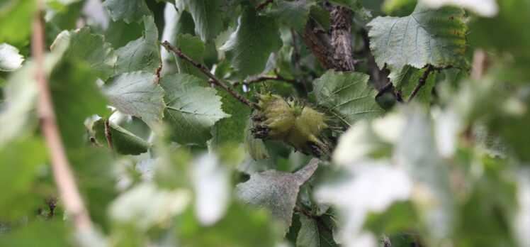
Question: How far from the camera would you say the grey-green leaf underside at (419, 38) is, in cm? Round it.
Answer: 80 cm.

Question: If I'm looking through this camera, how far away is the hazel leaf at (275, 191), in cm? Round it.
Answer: 78 cm.

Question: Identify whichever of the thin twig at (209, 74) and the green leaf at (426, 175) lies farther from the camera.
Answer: The thin twig.

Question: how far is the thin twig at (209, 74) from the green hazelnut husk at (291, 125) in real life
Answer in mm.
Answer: 105 mm.

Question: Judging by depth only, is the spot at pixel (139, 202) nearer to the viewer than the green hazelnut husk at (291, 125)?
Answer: Yep.

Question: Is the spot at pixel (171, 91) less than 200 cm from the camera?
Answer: Yep.

